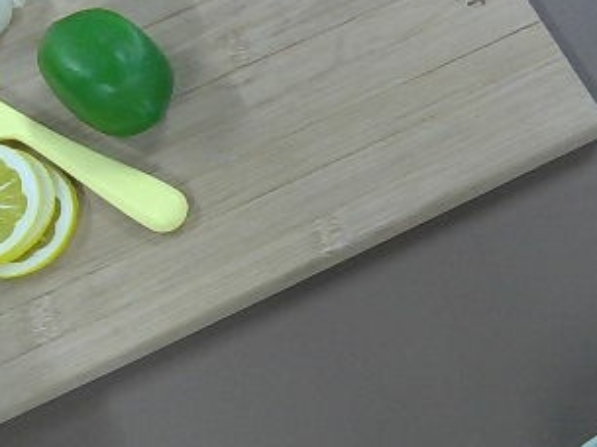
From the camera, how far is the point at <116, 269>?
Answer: Roughly 42.5 centimeters from the viewpoint.
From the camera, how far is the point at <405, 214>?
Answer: Roughly 41.9 centimeters from the viewpoint.
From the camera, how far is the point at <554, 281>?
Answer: Roughly 41.8 centimeters from the viewpoint.
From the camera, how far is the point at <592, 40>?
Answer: Roughly 45.5 centimeters from the viewpoint.
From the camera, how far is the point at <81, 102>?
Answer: Roughly 42.0 centimeters from the viewpoint.
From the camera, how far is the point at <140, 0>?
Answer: Roughly 47.5 centimeters from the viewpoint.
